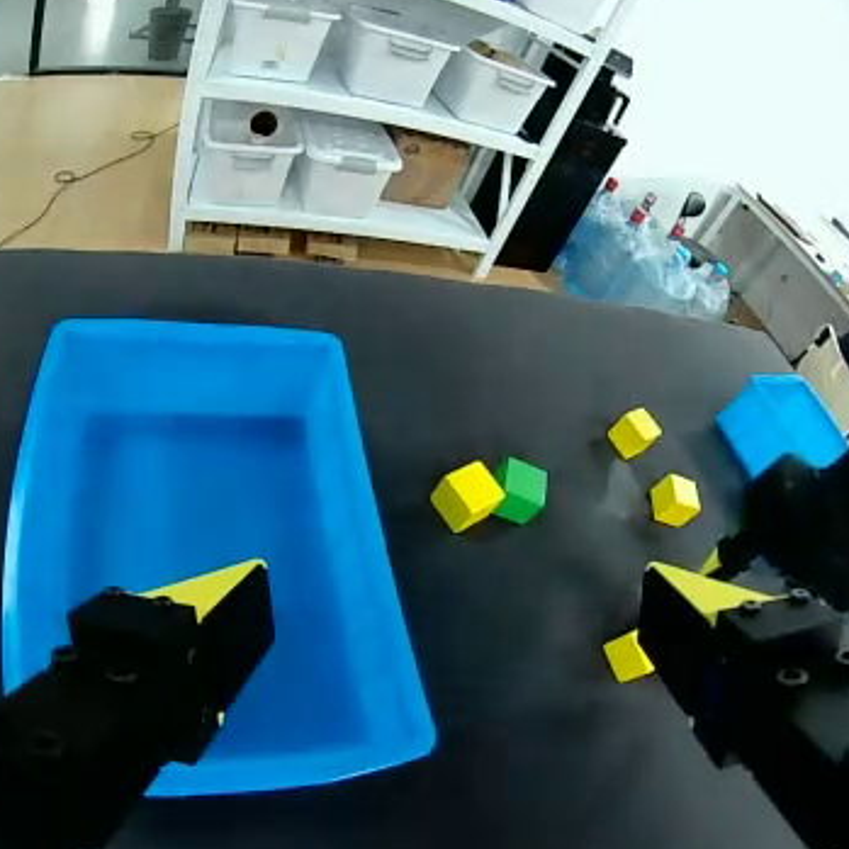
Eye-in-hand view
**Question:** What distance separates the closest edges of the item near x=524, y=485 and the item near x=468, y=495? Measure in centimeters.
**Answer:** roughly 1.0 centimetres

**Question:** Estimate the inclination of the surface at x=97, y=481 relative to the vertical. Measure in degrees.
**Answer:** roughly 88 degrees

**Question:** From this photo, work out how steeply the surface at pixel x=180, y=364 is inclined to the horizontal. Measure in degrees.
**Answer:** roughly 89 degrees

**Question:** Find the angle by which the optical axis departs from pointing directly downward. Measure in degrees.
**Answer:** roughly 43 degrees

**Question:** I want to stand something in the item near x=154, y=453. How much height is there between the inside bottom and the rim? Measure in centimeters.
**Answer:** roughly 6.6 centimetres

